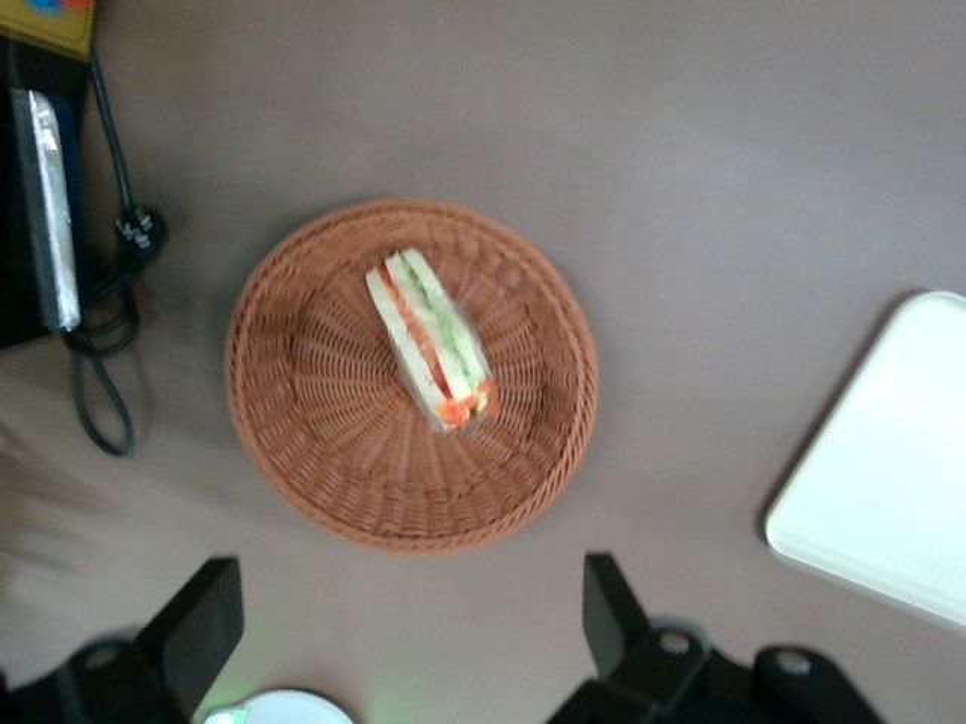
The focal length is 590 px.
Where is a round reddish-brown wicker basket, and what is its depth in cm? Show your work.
Pixel: (302, 436)
Edge pixels: (225, 376), (596, 376)
Apparent span = 596 − 225 = 371 px
Actual span ≈ 29.1 cm
Distance = focal length × actual span ÷ apparent span = 590 × 29.1 ÷ 371 = 46.3 cm
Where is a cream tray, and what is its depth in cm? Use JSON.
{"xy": [891, 469], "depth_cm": 51.9}
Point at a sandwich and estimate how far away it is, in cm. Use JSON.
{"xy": [430, 341], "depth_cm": 40.2}
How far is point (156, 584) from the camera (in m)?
0.584
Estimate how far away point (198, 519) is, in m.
0.561
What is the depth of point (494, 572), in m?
0.566
